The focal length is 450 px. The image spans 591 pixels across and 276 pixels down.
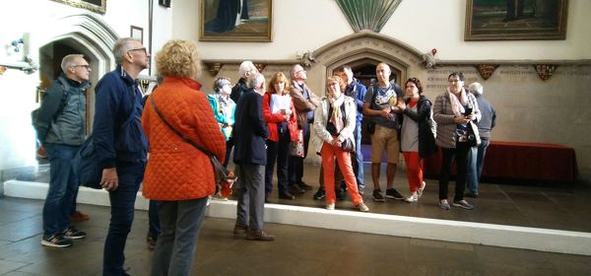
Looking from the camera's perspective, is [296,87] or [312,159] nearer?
[296,87]

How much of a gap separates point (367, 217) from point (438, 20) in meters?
5.38

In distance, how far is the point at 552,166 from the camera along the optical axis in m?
7.05

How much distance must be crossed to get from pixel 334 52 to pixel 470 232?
549cm

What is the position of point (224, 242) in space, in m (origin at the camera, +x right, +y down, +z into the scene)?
(-0.59, 0.86, 3.69)

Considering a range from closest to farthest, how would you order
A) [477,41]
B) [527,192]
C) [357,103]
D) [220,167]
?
[220,167]
[357,103]
[527,192]
[477,41]

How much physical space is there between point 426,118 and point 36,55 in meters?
5.21

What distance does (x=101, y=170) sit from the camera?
8.05ft

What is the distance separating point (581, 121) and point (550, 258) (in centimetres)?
519

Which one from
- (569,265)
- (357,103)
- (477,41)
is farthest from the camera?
(477,41)

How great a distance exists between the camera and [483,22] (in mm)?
7988

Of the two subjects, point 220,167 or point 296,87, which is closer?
point 220,167

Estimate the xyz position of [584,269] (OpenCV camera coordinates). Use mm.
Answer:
(2146, 976, 3326)

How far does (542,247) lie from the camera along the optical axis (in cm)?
374

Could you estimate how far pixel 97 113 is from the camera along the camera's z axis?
2.42 meters

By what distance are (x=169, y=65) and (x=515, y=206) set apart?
4.64 meters

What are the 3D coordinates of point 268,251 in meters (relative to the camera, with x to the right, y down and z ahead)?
(-0.21, 0.88, 3.48)

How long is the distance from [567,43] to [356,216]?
19.4ft

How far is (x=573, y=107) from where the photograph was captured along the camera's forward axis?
7707 millimetres

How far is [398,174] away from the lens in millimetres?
7625

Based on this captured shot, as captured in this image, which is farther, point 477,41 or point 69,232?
point 477,41

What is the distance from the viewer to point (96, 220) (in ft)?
14.1

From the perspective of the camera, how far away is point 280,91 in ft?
15.0
